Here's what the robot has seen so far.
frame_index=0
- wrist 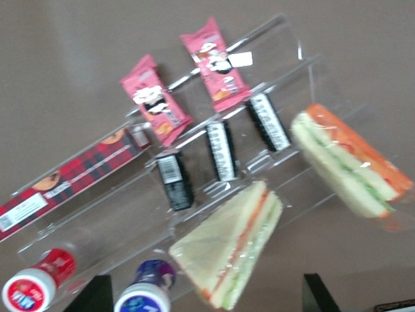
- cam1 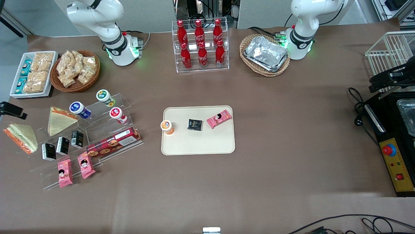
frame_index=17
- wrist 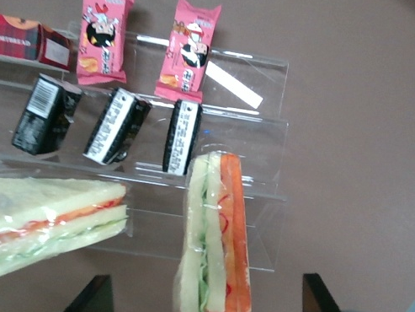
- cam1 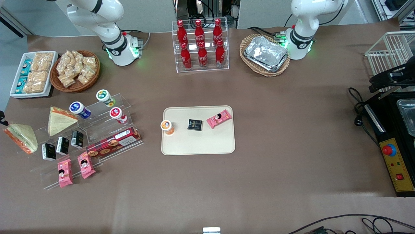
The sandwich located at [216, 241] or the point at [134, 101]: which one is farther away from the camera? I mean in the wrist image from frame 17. the point at [134, 101]
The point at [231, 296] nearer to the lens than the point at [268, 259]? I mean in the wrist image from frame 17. yes
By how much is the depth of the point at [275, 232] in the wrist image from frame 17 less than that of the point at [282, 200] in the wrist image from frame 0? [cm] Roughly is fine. 7 cm
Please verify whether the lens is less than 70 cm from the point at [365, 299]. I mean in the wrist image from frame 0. yes
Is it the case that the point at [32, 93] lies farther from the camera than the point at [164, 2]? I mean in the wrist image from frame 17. no
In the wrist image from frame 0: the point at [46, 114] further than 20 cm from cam yes
